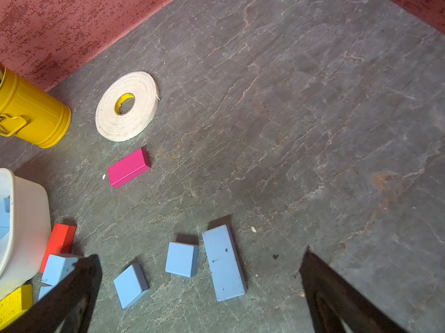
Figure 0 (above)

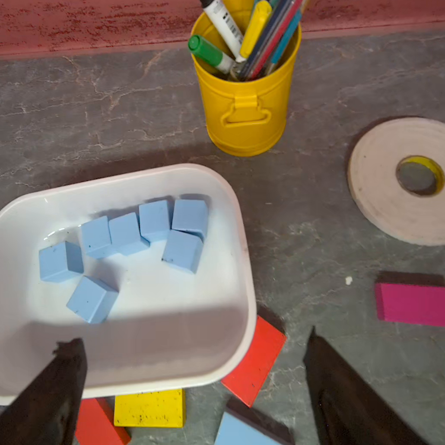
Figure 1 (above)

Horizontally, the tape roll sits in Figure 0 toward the left.
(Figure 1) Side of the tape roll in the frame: right.
